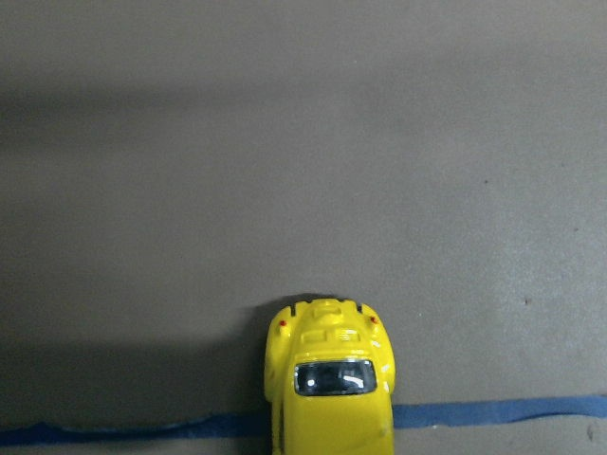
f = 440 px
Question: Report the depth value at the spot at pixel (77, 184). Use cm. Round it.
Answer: approx. 18 cm

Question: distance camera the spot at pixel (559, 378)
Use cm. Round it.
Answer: approx. 19 cm

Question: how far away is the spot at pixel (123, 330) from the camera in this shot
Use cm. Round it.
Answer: approx. 18 cm

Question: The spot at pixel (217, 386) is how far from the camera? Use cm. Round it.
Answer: approx. 18 cm

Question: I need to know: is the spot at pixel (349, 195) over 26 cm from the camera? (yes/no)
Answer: no

